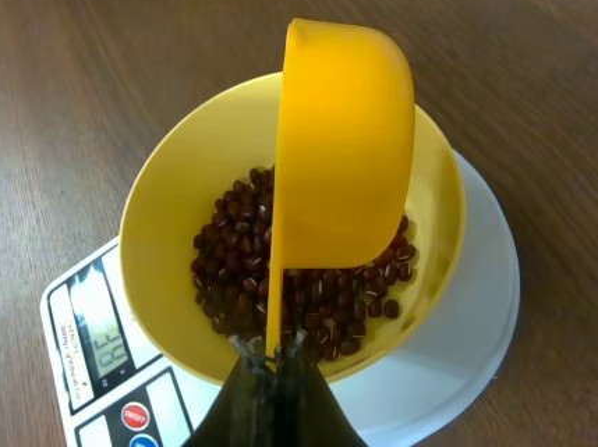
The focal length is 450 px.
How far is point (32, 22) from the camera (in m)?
0.403
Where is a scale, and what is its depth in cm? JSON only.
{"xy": [135, 403], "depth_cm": 20.0}
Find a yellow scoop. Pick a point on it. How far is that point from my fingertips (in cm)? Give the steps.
Where the fingertips would meet: pixel (280, 361), depth ≈ 9.5 cm
Yellow scoop: pixel (346, 126), depth ≈ 10.9 cm
Ahead = object depth − fingertip depth = 10.9 − 9.5 = 1.4 cm
Right of the fingertips ≈ 1.6 cm
Down from the fingertips ≈ -5.2 cm
Total distance = √(ahead² + right² + down²) = √(1.4² + 1.6² + (-5.2)²) = 5.6 cm
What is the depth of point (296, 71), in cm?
11.1
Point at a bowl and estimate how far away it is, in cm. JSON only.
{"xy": [219, 142], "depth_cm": 19.5}
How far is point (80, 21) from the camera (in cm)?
38.6
